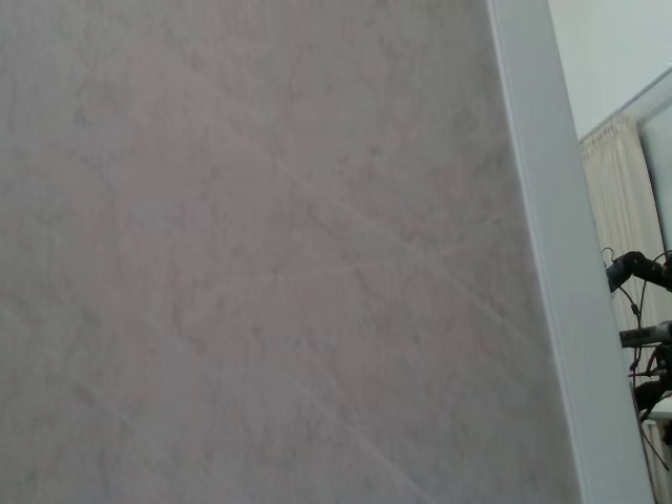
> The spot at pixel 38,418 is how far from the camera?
About 484 millimeters.
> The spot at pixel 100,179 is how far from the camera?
About 524 millimeters.
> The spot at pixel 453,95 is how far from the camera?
About 577 millimeters.
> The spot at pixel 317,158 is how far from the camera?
About 547 millimeters.
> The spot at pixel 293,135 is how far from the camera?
About 549 millimeters.
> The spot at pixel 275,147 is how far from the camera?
About 545 millimeters.
